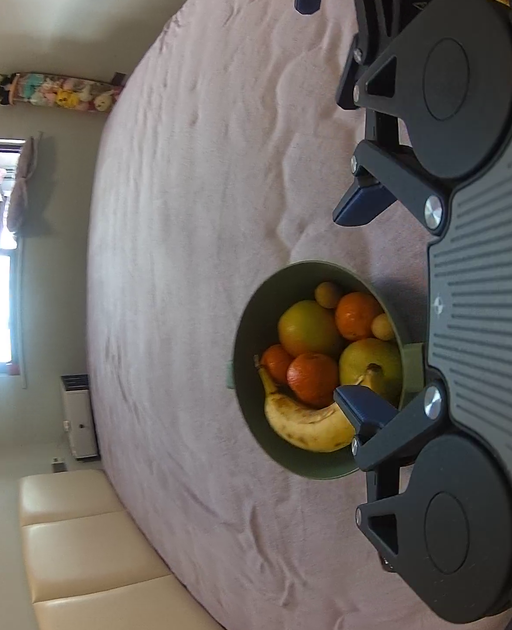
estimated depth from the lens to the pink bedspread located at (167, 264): 0.677 m
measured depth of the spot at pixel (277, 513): 0.415 m
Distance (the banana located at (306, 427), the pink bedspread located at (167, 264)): 0.514 m
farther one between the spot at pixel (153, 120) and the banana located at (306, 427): The spot at pixel (153, 120)
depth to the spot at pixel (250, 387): 0.353 m
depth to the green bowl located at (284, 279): 0.311 m
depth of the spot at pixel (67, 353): 2.053 m
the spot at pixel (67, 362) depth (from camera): 2.054 m
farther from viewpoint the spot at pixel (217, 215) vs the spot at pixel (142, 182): The spot at pixel (142, 182)
